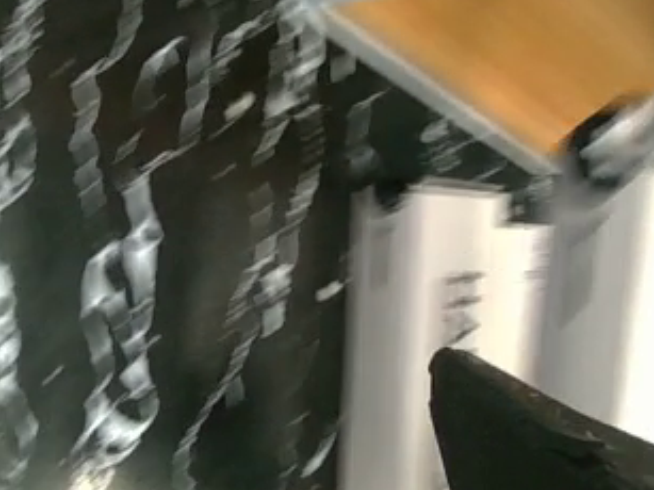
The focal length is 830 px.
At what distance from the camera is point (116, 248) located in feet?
0.925

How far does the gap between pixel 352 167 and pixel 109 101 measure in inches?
4.75

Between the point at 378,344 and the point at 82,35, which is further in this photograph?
the point at 378,344

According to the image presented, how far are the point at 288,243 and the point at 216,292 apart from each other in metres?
0.040

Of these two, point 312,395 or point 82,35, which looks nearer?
point 82,35

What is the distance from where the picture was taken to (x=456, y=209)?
1.179 feet

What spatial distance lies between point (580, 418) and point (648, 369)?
0.115m

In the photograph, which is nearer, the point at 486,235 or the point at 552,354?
the point at 552,354

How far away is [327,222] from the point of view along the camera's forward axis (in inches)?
13.90

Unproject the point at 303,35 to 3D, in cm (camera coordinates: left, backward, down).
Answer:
(1.0, -33.6, -8.4)

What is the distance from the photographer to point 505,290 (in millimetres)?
386

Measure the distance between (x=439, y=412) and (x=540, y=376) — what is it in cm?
9.6

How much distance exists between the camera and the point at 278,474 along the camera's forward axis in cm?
34.5

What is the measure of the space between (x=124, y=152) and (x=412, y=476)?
180 millimetres

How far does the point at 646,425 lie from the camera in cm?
22.1

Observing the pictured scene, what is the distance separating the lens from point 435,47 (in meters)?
0.374

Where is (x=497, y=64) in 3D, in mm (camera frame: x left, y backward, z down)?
(-78, -406, -84)

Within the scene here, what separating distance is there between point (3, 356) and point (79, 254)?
0.139 feet

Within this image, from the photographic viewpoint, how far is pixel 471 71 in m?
0.393

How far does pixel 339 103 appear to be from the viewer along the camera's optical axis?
35.4 cm

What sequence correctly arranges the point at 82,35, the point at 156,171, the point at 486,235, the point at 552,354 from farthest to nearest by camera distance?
the point at 486,235 → the point at 156,171 → the point at 82,35 → the point at 552,354

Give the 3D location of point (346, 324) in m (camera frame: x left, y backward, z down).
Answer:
(-0.007, -0.366, 0.035)

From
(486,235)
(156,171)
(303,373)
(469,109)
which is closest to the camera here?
(156,171)
